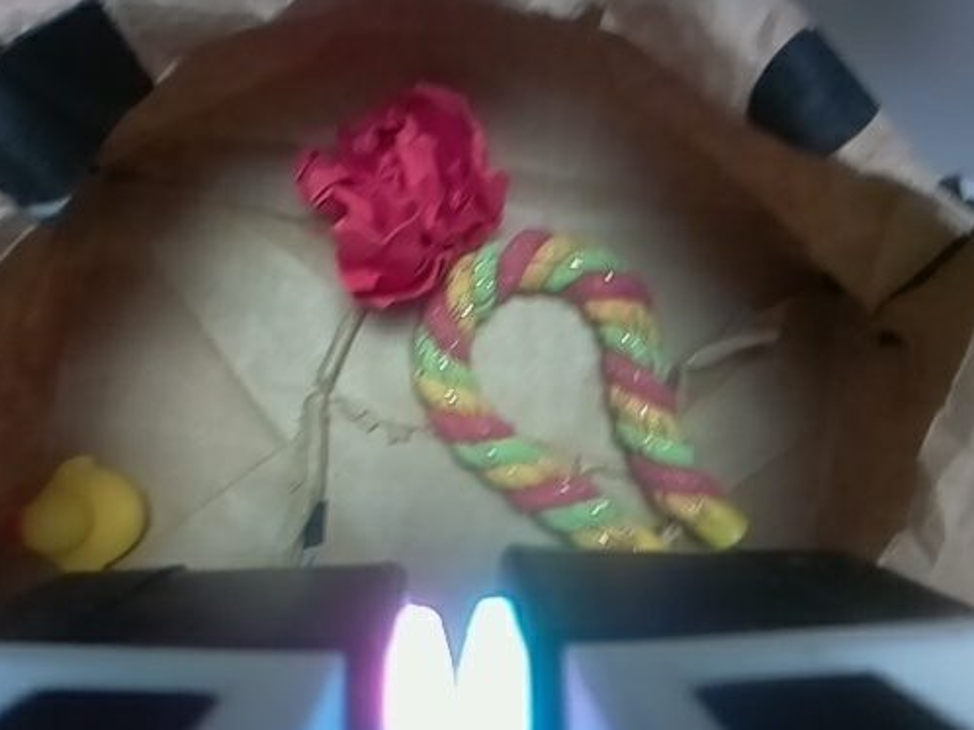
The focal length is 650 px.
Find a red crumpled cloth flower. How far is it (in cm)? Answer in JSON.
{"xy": [407, 196], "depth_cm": 16.3}
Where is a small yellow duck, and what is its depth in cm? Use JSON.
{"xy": [85, 511], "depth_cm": 18.1}
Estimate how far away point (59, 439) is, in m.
0.199
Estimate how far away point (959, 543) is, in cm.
11.0
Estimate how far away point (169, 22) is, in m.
0.120
